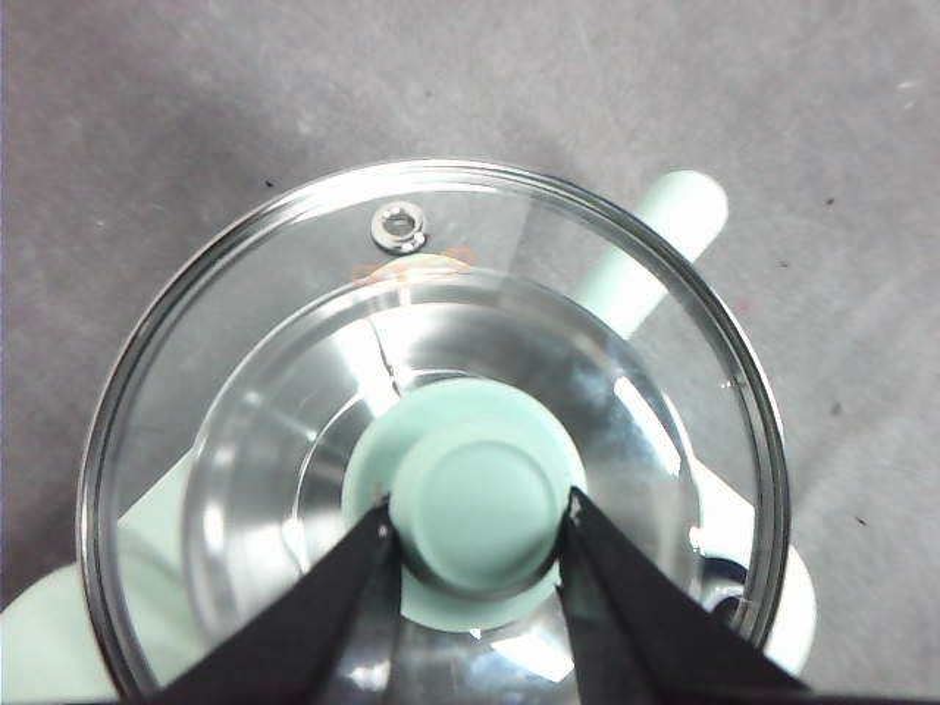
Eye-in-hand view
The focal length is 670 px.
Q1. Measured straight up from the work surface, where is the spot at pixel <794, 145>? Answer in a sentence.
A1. It's 0.0 in up.

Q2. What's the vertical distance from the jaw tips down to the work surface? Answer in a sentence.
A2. The drop is 8.8 in.

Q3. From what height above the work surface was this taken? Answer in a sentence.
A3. The camera is at 13.7 in.

